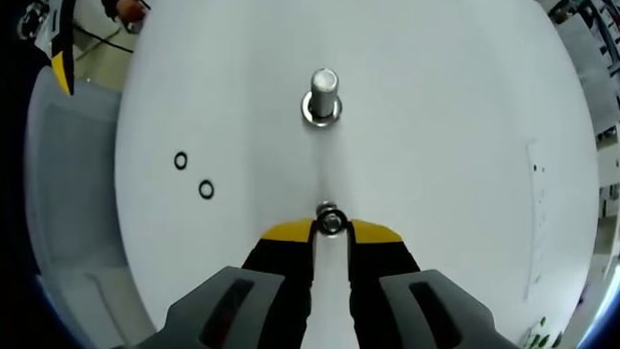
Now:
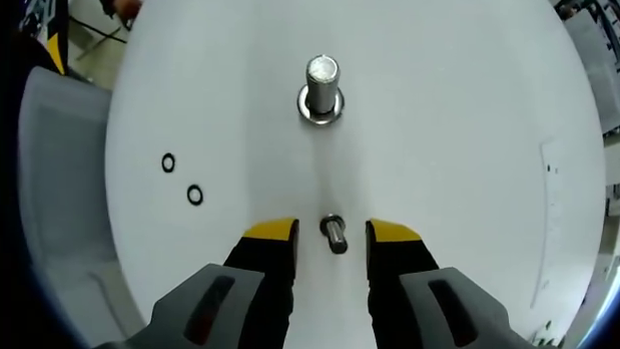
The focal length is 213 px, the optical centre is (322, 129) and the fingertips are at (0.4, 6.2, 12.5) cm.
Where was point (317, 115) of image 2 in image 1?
[318, 119]
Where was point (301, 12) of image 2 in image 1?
[303, 24]
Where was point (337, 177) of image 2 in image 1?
[334, 173]
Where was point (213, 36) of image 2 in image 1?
[222, 46]
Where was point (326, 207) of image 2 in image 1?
[323, 201]
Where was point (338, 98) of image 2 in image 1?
[336, 104]
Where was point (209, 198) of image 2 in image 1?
[219, 192]
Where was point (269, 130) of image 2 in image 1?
[275, 132]
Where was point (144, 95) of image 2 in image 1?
[155, 98]
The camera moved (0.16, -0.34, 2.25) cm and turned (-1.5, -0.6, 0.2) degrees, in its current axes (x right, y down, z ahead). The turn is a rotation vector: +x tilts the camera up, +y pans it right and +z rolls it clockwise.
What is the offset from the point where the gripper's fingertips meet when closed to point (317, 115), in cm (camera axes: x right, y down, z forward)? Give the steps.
In image 1: (318, 119)
Lens distortion: small
With the camera's turn undone = (318, 119) rotated by (1.5, 0.6, -0.2) degrees = (320, 113)
Shift in x = 320 − 317 = 3 px, too small to triangulate
Depth ≈ 15.7 cm
Right of the camera = (x − centre x) × depth / focal length = (317 − 322) × 15.7 / 213 = -0.4 cm
Down from the camera = (y − centre y) × depth / focal length = (115 − 129) × 15.7 / 213 = -1.0 cm
Offset = (right, down, depth) − fingertips = (-0.4, -1.0, 15.7) − (0.4, 6.2, 12.5) = (-0.8, -7.2, 3.2) cm
Between the fingers? no
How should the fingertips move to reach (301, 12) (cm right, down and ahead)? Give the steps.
In image 1: (303, 24)
Lens distortion: too large to triangulate
Depth ≈ 20.1 cm
Right of the camera ≈ -2.2 cm
Down from the camera ≈ -12.3 cm
Offset = (right, down, depth) − fingertips = (-2.2, -12.3, 20.1) − (0.4, 6.2, 12.5) = (-2.6, -18.5, 7.6) cm
Between the fingers? no
